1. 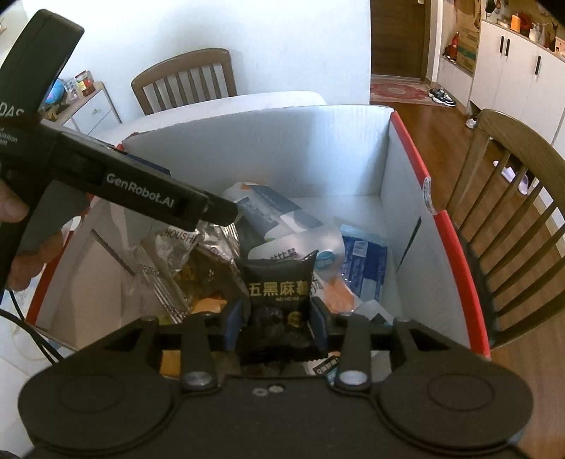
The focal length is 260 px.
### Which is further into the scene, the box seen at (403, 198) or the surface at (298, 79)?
surface at (298, 79)

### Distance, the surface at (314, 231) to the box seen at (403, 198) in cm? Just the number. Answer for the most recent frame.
7.8

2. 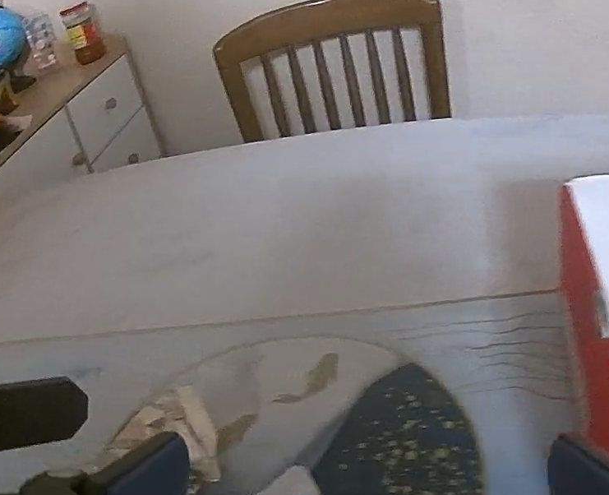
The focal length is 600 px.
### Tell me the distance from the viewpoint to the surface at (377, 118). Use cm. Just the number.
129.6

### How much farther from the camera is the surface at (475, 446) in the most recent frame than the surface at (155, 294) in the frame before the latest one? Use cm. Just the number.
12.5

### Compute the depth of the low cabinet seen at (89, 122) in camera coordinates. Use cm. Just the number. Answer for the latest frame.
115.2

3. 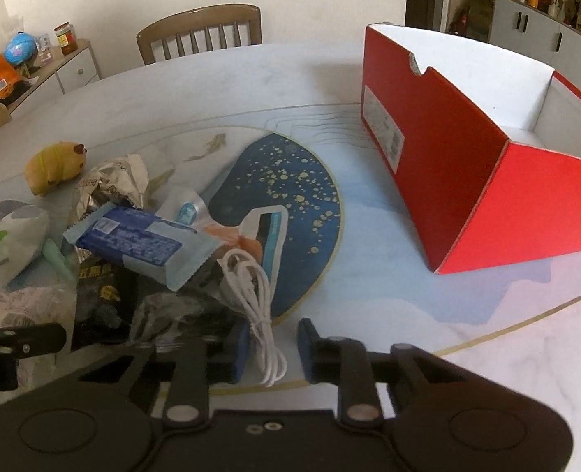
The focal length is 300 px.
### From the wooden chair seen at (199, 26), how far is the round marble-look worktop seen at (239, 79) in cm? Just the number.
77.0

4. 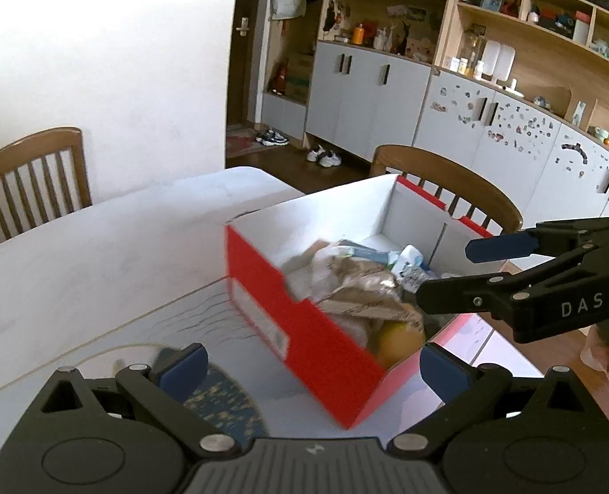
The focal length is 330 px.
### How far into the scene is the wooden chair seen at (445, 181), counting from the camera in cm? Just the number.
82.1

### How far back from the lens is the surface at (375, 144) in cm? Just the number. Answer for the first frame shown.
22.6

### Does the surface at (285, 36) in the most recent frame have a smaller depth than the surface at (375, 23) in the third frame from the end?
no

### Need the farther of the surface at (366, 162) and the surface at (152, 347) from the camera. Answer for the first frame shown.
surface at (366, 162)

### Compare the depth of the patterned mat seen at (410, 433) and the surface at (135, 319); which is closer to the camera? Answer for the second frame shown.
patterned mat seen at (410, 433)

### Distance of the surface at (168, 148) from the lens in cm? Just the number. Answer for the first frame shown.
24.3

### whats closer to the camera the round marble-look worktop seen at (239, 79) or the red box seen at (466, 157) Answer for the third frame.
red box

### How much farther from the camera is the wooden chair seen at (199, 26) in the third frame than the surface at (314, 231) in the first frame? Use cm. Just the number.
69.3

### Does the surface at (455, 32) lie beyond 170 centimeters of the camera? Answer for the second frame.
no

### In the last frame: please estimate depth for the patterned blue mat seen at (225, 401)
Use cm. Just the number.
28.1

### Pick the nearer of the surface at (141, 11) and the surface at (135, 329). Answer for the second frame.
surface at (135, 329)

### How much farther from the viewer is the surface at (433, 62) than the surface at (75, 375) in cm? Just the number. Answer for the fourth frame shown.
157.8

